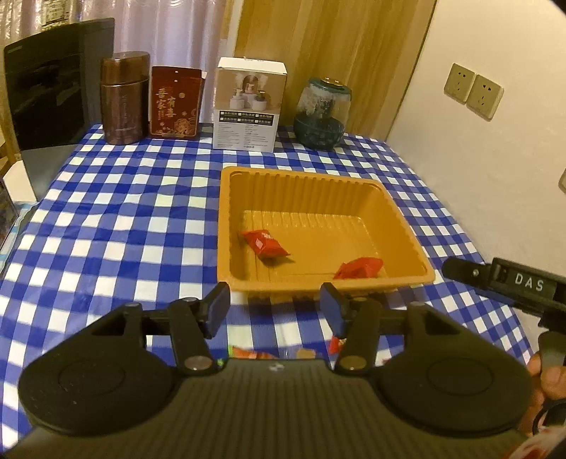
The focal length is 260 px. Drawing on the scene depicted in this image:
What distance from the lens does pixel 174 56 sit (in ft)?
3.655

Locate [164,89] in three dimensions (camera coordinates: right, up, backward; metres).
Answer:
(-0.224, 0.269, -0.448)

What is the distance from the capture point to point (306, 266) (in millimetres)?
354

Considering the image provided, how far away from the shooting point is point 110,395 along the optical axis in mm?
41

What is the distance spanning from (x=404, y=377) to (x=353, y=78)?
28.30 inches

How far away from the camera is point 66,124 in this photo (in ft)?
1.870

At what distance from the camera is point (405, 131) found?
68.1 cm

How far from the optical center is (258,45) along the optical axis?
0.505 m

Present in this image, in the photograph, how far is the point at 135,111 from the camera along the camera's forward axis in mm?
458

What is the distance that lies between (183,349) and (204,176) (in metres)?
0.425

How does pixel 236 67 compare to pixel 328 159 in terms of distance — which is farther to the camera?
pixel 328 159

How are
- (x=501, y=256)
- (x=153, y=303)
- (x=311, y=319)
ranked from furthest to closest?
(x=501, y=256)
(x=311, y=319)
(x=153, y=303)

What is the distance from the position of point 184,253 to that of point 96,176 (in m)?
0.252

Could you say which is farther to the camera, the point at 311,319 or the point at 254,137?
the point at 254,137

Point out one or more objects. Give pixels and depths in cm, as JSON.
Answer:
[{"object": "table", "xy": [117, 226], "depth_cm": 33.2}]

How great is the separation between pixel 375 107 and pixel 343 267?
560 mm

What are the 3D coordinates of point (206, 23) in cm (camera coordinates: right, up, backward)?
(-35.1, 100.6, -101.1)

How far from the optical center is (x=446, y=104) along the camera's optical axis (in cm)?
51.7
